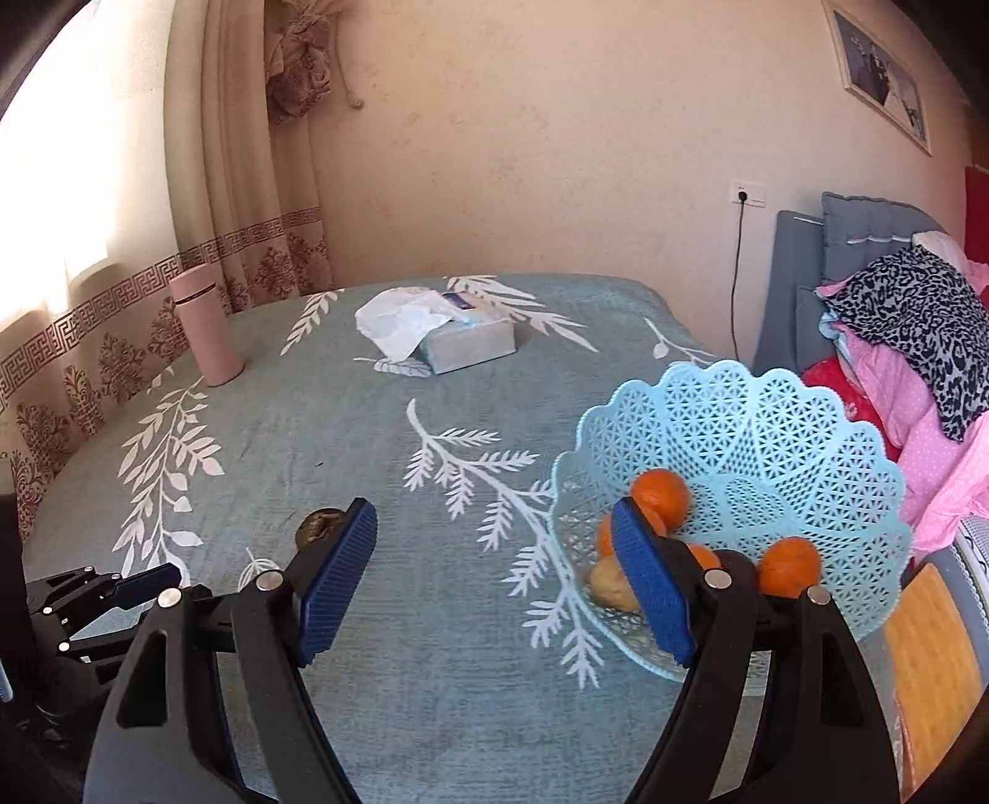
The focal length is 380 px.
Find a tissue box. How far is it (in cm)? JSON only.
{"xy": [479, 339], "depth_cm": 38.1}
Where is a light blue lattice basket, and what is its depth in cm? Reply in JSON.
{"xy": [771, 459], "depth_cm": 21.1}
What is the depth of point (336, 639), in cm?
16.8
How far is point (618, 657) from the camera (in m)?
0.151
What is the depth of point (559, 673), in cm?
14.8
